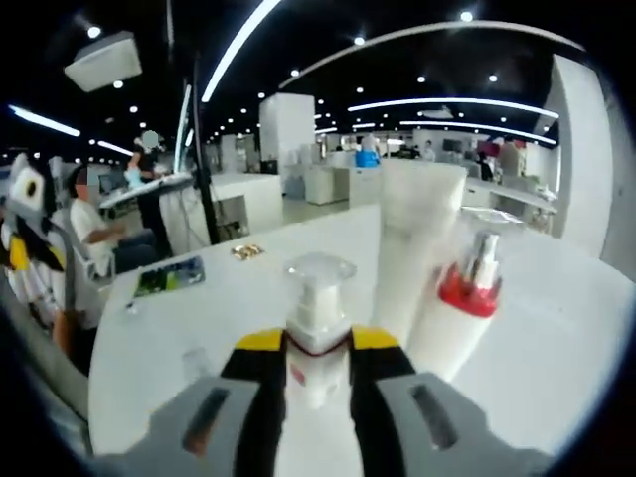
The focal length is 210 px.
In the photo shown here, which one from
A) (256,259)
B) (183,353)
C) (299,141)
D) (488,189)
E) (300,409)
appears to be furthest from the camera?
(299,141)

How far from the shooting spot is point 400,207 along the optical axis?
0.115 m

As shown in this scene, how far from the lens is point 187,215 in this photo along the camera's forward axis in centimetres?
154.7

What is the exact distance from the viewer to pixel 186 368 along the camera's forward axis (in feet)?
0.517

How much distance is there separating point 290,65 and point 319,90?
143.5 centimetres

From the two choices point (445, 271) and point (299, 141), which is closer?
point (445, 271)

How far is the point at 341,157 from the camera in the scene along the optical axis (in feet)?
10.117

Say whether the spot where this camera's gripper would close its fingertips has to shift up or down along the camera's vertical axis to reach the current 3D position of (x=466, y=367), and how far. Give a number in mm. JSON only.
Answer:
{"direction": "down", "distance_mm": 82}

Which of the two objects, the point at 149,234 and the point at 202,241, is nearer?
the point at 149,234

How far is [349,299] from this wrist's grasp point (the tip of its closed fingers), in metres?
0.156

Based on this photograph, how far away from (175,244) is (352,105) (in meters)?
5.354

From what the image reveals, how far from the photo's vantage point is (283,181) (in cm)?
426.2

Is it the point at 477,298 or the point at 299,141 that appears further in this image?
the point at 299,141

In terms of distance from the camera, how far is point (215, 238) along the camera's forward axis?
71.2 cm

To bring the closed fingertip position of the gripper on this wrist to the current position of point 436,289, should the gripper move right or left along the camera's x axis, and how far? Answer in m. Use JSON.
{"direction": "right", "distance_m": 0.054}

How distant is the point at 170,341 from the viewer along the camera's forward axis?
0.188 m

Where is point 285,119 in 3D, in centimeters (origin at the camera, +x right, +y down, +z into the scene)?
(-67.8, -249.3, 391.7)

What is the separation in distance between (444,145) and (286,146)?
3.971 metres

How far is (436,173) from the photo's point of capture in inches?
3.68

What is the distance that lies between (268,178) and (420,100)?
4.298 meters

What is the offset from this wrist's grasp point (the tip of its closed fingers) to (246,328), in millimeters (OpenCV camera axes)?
(-98, 57, 99)

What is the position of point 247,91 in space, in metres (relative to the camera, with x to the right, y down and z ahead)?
(-1.550, -3.225, 3.636)

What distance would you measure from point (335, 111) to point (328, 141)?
3.172 ft

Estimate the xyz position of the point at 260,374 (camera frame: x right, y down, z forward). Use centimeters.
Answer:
(-2.1, 5.2, 6.4)

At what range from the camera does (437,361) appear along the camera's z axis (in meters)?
0.095

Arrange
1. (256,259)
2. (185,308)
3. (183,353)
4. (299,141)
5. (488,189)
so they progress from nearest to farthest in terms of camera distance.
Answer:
(183,353), (185,308), (256,259), (488,189), (299,141)

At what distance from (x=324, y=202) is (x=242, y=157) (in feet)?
9.699
